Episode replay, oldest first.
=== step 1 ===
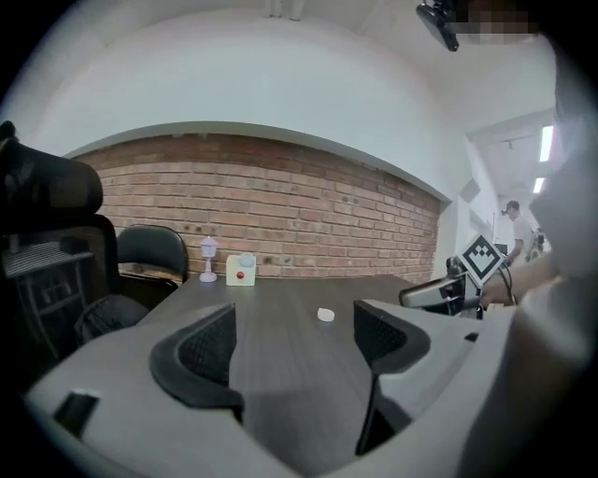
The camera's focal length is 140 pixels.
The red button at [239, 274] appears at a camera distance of 51.7cm.
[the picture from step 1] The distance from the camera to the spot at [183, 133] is 50.9cm.
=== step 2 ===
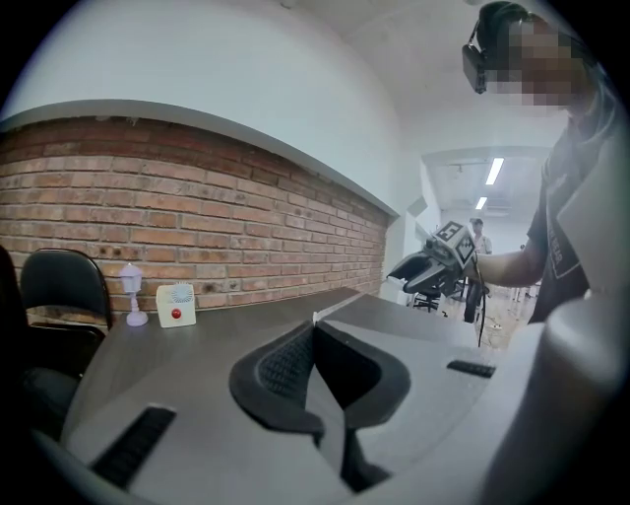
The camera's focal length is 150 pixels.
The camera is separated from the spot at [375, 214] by 130.0cm.
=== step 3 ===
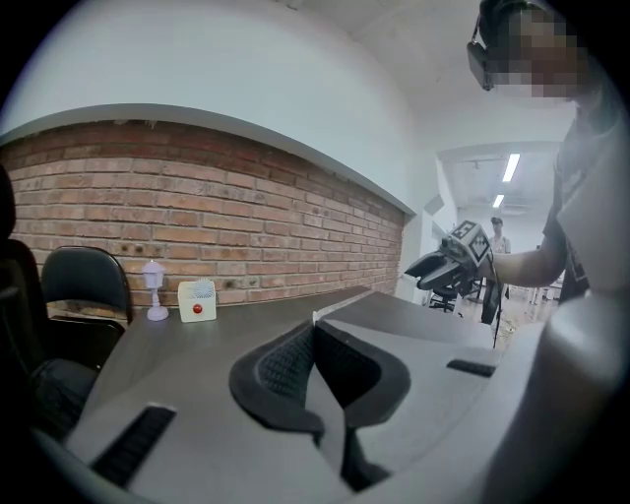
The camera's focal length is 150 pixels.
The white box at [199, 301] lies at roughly 38.3cm from the camera.
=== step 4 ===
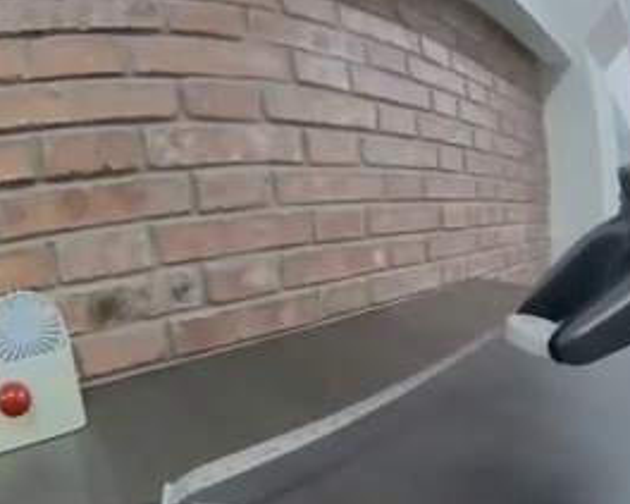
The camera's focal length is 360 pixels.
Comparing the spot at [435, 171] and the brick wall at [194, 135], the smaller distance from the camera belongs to the brick wall at [194, 135].
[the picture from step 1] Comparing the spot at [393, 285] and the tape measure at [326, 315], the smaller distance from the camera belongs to the tape measure at [326, 315].
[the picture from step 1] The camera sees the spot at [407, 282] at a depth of 73.3cm.
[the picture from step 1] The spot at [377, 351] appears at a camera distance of 5.6cm.
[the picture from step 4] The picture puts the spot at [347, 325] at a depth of 57.1cm.
